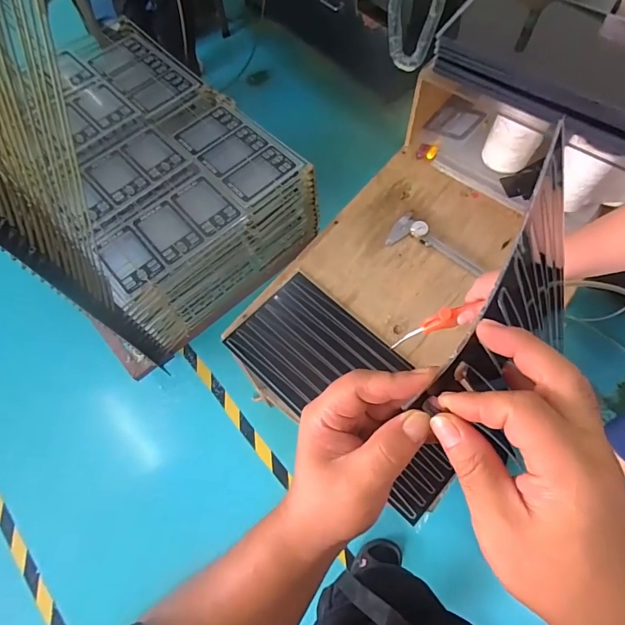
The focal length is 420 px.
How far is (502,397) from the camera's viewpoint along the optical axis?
0.666 ft

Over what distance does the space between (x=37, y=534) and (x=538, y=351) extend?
1514 millimetres

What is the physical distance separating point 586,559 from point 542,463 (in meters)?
0.040

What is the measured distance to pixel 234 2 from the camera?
2055mm

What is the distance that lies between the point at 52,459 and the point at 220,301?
0.796 metres

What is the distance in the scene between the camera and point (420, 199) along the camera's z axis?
93.0 cm

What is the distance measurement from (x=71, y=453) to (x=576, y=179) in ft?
5.509

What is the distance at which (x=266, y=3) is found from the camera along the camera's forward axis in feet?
5.871

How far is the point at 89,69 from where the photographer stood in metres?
1.390

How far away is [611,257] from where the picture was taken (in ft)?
1.810

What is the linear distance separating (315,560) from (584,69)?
8.980ft

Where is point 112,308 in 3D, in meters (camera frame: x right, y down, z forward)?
(-0.443, -0.010, 0.924)

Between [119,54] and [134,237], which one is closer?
[134,237]

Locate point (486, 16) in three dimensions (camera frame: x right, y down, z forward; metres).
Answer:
(0.925, -1.571, 2.208)

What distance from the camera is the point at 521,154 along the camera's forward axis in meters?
0.874

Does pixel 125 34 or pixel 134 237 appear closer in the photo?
pixel 134 237

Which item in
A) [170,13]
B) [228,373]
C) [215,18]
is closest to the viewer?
[228,373]

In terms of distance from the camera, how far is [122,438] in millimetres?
1546

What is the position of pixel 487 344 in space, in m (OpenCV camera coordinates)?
(0.096, 0.017, 0.227)

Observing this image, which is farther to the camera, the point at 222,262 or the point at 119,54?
the point at 119,54

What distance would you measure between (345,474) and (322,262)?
2.173 ft

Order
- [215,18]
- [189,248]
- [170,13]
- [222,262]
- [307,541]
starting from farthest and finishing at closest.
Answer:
[215,18], [170,13], [222,262], [189,248], [307,541]

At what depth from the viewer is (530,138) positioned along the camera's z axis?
826 mm
